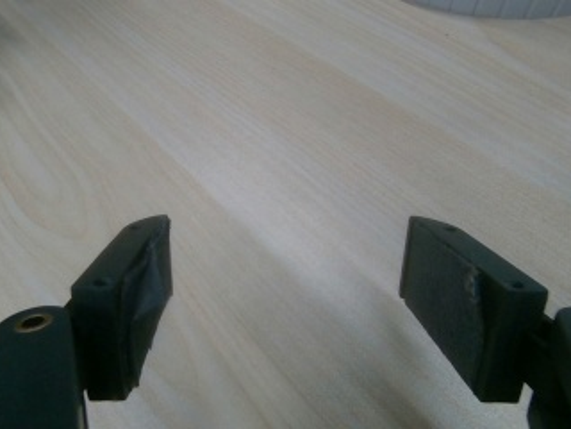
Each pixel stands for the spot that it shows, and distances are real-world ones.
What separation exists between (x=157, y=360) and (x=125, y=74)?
13.9 centimetres

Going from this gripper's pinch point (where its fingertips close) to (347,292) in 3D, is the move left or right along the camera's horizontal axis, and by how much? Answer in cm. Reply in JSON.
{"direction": "right", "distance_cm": 2.1}

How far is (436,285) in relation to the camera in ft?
0.290

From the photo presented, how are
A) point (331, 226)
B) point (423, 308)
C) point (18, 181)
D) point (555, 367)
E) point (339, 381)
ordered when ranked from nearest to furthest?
point (555, 367) < point (423, 308) < point (339, 381) < point (331, 226) < point (18, 181)

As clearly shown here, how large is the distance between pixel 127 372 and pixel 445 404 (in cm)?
8.8

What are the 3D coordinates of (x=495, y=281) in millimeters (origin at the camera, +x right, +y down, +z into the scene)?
(37, 12, 72)

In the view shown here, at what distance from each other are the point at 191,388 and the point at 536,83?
172 millimetres

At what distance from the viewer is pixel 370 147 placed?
0.154m

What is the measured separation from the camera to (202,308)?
0.128 meters

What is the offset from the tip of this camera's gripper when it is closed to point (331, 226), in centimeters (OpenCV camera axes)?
(1.7, -0.2, 2.7)

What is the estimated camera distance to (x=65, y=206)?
0.498ft

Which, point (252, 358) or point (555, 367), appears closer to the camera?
point (555, 367)

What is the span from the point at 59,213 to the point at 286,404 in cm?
11.4

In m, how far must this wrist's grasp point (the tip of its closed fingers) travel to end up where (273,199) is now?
0.036

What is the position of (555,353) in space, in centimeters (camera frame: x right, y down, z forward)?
(4.2, 2.2, 6.5)

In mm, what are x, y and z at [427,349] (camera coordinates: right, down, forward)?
(42, 40, 118)

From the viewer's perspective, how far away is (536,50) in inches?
6.72

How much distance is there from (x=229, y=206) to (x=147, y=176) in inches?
1.54

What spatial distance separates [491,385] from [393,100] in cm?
11.9

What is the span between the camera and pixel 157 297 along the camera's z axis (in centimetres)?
8.4

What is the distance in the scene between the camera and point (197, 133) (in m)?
0.164

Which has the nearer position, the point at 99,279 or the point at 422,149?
the point at 99,279

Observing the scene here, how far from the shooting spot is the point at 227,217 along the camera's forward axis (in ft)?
0.473

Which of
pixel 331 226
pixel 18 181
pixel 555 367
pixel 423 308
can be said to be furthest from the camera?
pixel 18 181

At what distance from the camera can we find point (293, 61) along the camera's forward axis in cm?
18.0

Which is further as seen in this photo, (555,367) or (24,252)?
(24,252)

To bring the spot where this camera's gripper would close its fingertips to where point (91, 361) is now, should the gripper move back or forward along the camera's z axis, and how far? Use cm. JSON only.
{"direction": "back", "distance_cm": 4.8}
